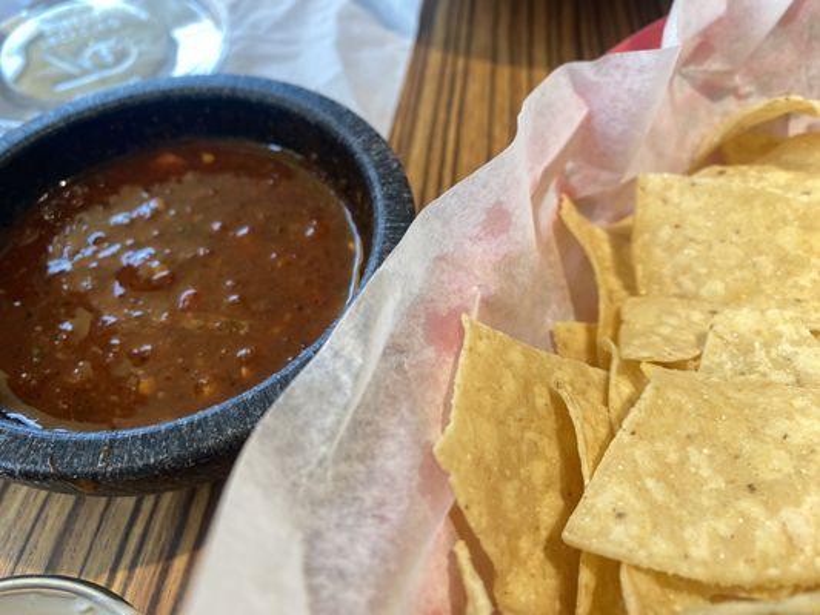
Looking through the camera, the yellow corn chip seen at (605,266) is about 0.330 m away.
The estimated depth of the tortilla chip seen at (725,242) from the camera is 0.326 m.
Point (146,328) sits 0.311 m from the camera.
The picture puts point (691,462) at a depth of 0.278 m.
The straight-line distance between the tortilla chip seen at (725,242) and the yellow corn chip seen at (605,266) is 0.031 m.
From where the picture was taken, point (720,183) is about 0.331 m away.
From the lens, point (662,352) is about 0.300 m away.
